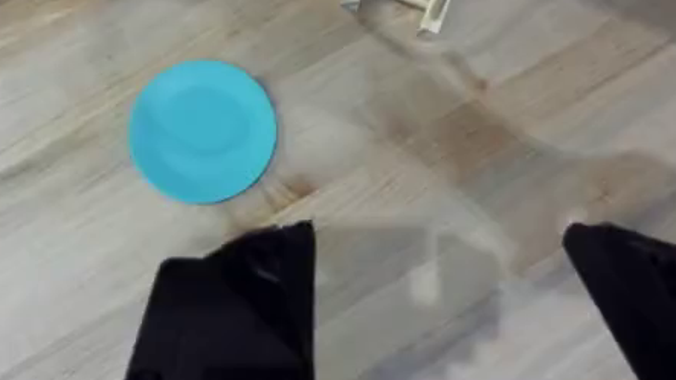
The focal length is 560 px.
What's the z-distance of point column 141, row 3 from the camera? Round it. 45 cm.
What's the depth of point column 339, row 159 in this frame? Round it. 44 cm.
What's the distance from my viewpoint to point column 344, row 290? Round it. 43 cm.
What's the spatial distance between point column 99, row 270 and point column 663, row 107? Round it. 47 cm.
